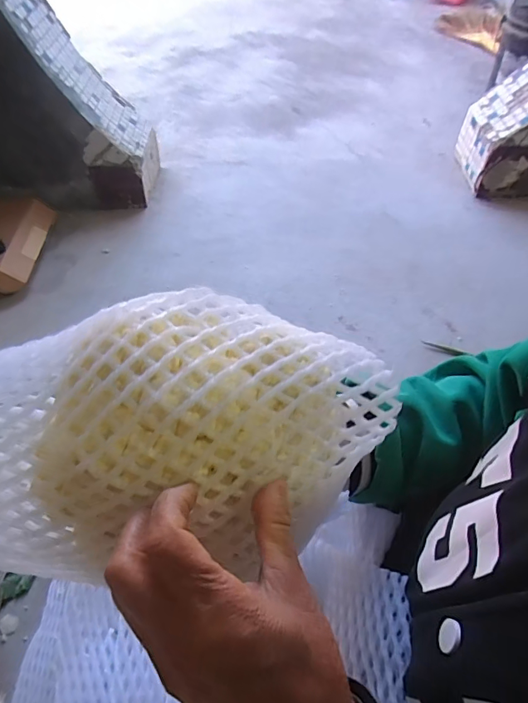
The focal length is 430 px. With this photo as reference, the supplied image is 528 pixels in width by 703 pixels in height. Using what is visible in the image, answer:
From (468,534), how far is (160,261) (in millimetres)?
1253

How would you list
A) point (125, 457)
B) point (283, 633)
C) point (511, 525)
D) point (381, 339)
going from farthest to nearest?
point (381, 339), point (511, 525), point (125, 457), point (283, 633)

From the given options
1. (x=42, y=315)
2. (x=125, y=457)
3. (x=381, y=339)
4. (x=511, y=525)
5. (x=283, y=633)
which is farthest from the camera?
(x=42, y=315)

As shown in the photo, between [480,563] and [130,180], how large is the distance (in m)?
1.509

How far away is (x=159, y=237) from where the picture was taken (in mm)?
1429

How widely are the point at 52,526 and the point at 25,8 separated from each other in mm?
1469

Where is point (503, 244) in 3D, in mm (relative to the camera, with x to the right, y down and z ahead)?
(716, -326, 1382)

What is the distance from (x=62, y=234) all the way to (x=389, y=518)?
138.8cm

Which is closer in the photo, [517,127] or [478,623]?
[478,623]

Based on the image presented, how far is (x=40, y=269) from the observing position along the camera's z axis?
1273 millimetres

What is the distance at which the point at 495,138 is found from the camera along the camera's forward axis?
1419 millimetres

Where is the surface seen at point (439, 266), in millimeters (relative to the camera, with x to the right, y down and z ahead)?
(524, -258, 1362)

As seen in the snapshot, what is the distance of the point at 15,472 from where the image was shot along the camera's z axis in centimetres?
21.9

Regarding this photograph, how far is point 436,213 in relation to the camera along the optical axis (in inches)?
57.85

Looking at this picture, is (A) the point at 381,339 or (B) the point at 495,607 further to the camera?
(A) the point at 381,339

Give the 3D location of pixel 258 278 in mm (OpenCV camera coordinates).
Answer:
(-22, -214, 1253)

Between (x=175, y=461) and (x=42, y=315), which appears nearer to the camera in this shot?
(x=175, y=461)

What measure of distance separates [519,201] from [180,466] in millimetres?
1681

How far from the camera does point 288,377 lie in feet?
0.759

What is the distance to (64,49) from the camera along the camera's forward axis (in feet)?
4.026

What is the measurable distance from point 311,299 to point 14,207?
3.450 ft

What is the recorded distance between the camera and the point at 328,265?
1.348 meters

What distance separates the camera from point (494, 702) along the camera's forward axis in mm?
198
